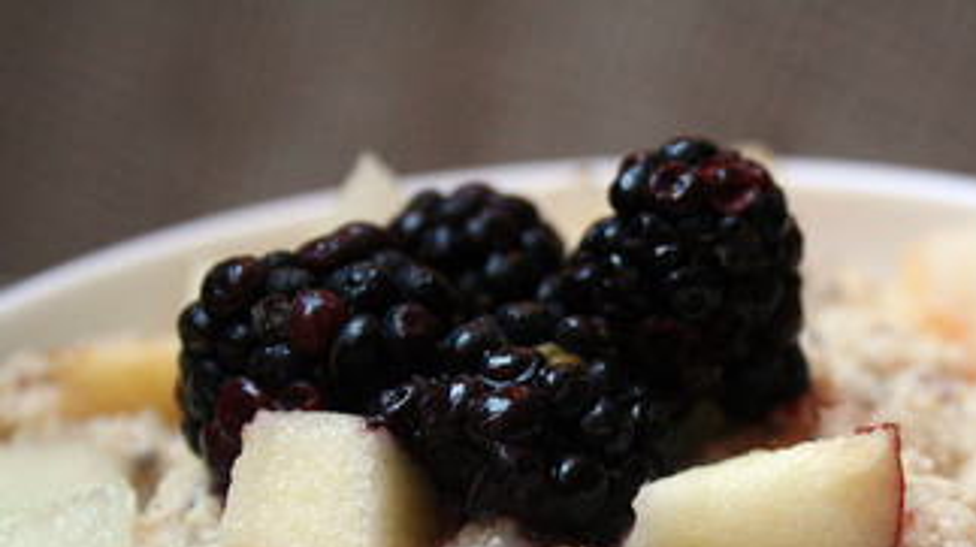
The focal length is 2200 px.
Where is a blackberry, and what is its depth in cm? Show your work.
Position in the image: (533, 427)
Opposite edges: (403, 382), (660, 472)
Apparent size = √((660 - 403)² + (472 - 382)²) = 272 px
Real size ≈ 2.3 cm
Distance from the camera = focal length × real size / apparent size = 2200 × 2.3 / 272 = 18.6 cm
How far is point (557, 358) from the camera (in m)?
0.19
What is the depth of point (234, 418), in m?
0.19
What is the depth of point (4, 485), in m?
0.21
